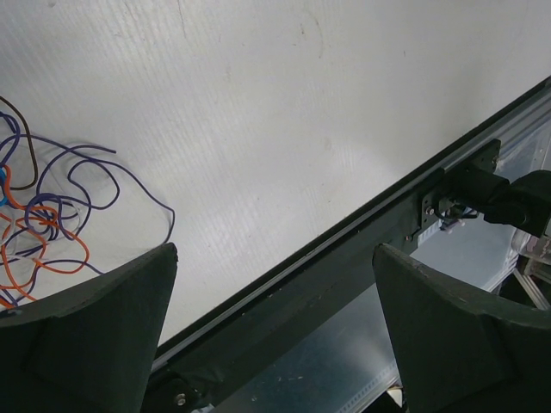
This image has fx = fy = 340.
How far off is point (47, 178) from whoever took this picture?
The depth is 233 mm.
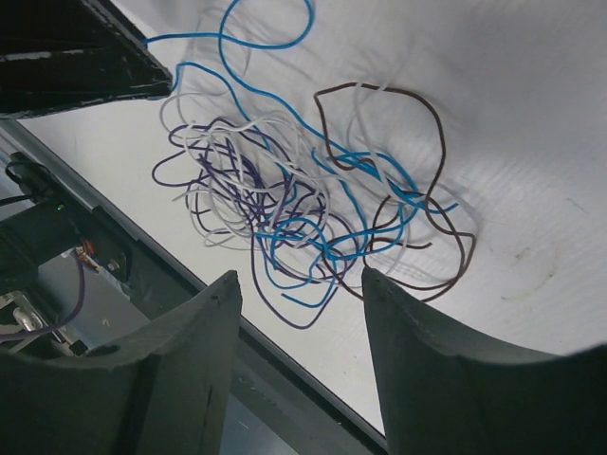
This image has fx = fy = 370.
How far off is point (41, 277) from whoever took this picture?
The depth is 679 mm.
